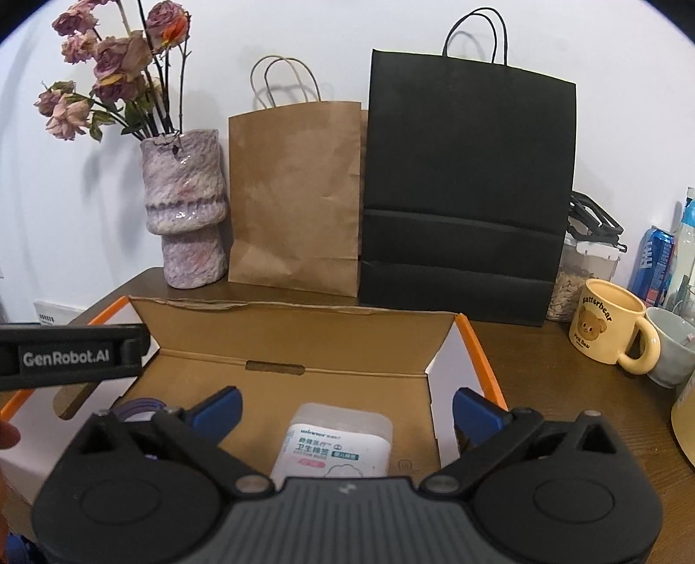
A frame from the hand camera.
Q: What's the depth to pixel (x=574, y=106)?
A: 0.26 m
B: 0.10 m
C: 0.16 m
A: A: 0.26 m
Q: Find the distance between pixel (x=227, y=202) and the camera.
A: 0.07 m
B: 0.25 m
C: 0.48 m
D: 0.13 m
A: C: 0.48 m
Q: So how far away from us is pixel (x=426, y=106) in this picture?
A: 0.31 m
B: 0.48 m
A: A: 0.31 m
